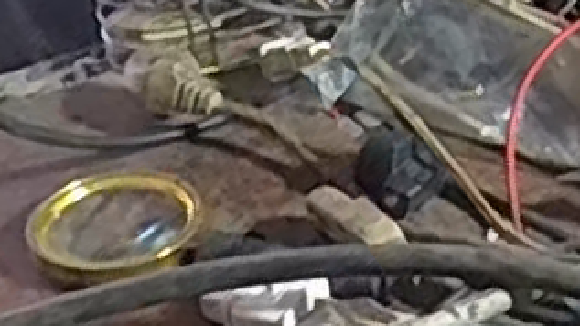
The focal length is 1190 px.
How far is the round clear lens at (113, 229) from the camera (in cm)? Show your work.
Opposite edges: (26, 245), (202, 205)
True span ≈ 7.5 cm
Span in pixels = √((202 - 26)² + (245 - 205)²) = 180 px
Distance = focal length × true span / span in pixels = 1190 × 7.5 / 180 = 49.6 cm
